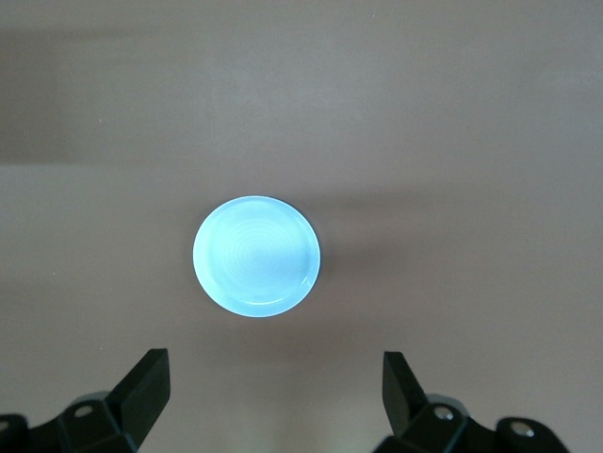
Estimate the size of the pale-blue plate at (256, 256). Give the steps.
Actual size: about 18.7 cm
Opposite edges: (192, 256), (319, 256)
Apparent size = 319 - 192 = 127 px
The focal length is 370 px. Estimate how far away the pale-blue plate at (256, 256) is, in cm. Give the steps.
Depth = focal length * actual size / apparent size = 370 * 18.7 / 127 = 54.5 cm
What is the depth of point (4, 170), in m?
0.52
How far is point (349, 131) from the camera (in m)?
0.51
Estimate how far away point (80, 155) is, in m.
0.51
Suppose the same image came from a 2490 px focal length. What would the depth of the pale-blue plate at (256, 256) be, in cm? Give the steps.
Depth = focal length * actual size / apparent size = 2490 * 18.7 / 127 = 366.6 cm
